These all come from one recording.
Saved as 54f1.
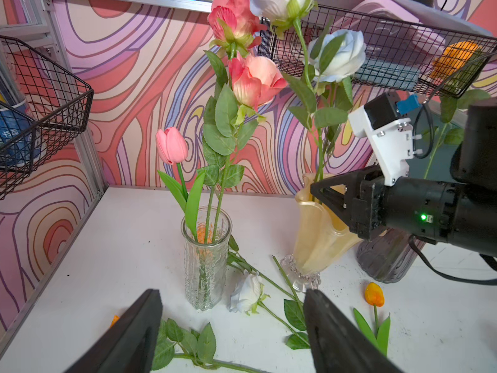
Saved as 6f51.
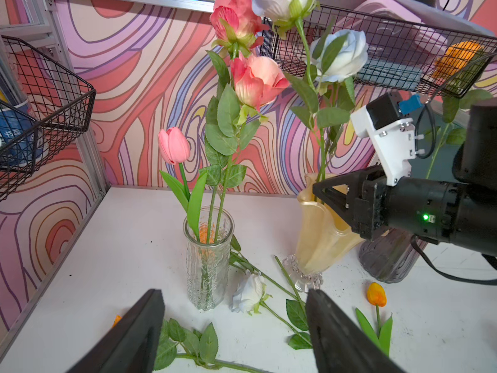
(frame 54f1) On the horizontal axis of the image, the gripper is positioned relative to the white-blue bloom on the left.
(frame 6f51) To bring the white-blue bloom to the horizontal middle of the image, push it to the left.
